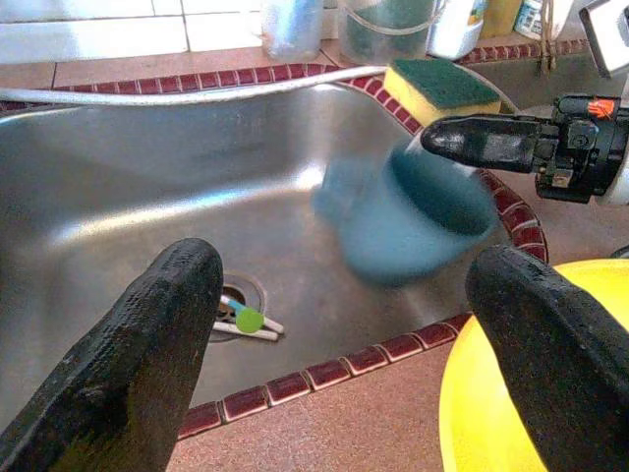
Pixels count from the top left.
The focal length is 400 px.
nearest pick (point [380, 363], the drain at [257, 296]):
point [380, 363]
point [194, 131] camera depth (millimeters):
398
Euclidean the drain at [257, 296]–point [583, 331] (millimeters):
351
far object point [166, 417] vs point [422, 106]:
point [422, 106]
